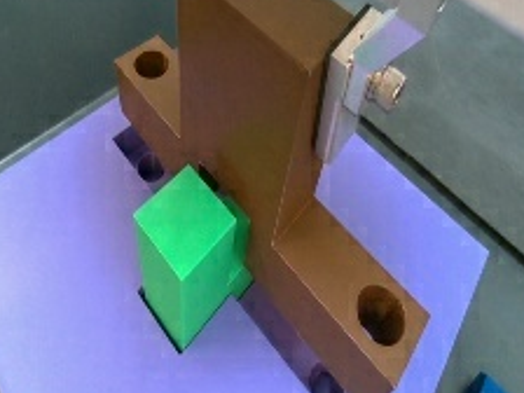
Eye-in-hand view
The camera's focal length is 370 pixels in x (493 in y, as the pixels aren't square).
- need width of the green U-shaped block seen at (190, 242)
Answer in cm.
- About 5.6 centimetres.
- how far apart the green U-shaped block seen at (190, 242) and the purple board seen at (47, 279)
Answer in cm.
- About 8.9 centimetres.
